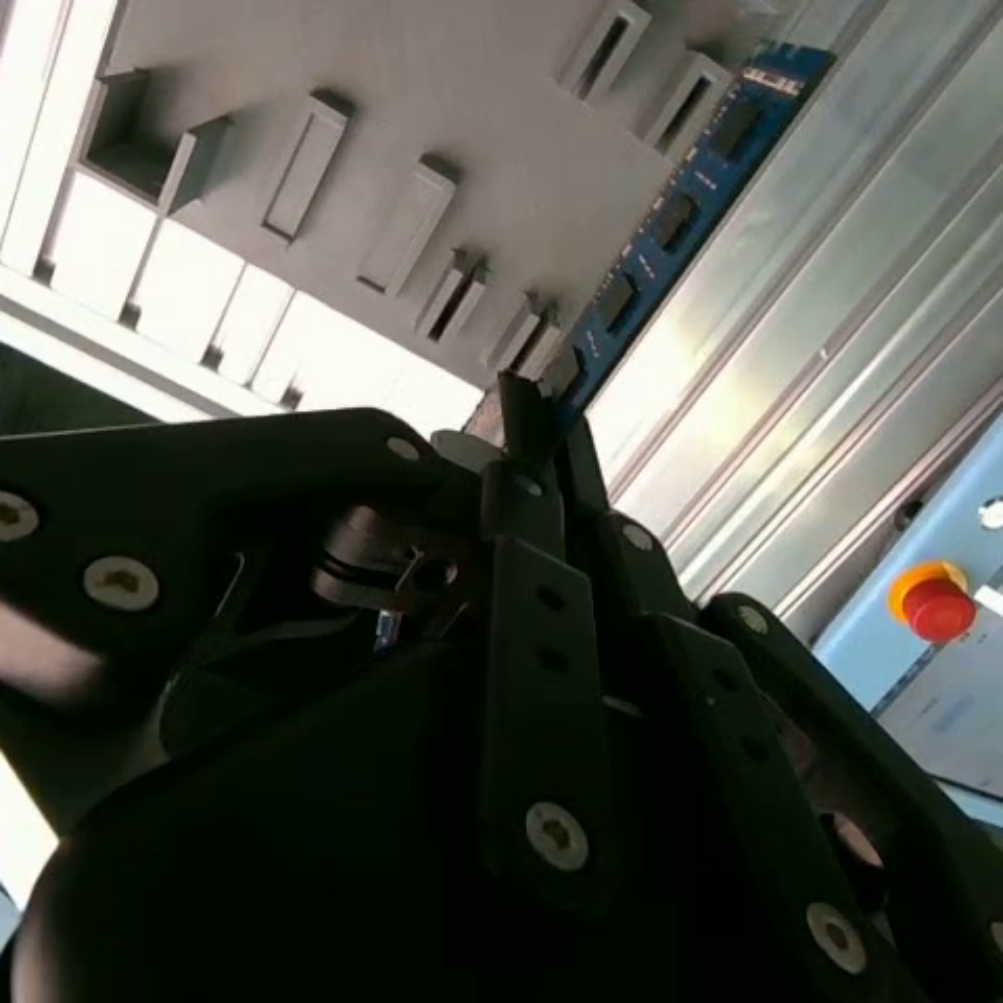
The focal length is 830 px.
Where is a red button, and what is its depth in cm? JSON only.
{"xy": [939, 611], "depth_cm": 37.2}
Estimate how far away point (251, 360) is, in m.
0.378
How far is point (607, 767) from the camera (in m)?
0.077
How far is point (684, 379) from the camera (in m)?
0.376
